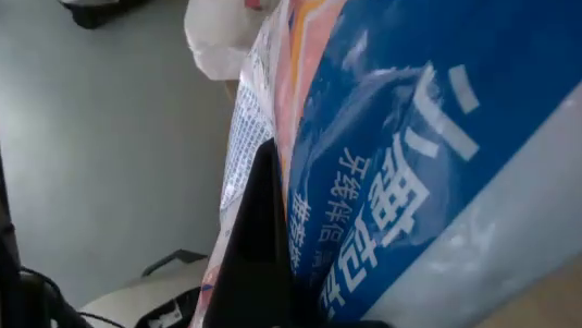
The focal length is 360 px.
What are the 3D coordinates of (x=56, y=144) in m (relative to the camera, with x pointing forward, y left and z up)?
(1.578, 1.094, 0.092)

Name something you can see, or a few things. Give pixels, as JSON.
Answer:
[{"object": "snack bag", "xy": [411, 164]}]

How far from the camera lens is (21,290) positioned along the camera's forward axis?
0.365 m

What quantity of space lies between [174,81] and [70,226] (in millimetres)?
779

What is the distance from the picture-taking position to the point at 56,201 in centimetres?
142.6

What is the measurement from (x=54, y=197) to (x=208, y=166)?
69.2cm

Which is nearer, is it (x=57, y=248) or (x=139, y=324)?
(x=139, y=324)

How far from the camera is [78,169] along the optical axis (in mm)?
1488

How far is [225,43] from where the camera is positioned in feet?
1.835

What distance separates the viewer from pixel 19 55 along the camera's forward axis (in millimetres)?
1951

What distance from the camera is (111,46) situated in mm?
1851

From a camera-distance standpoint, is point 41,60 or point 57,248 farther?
point 41,60

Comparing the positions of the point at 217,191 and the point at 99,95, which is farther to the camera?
the point at 99,95

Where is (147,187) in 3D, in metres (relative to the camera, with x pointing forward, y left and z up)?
(1.385, 0.576, -0.096)

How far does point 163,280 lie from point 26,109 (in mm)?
1375

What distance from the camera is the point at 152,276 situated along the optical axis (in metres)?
1.007

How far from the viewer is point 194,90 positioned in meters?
1.598

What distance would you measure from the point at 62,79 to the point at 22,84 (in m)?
0.253
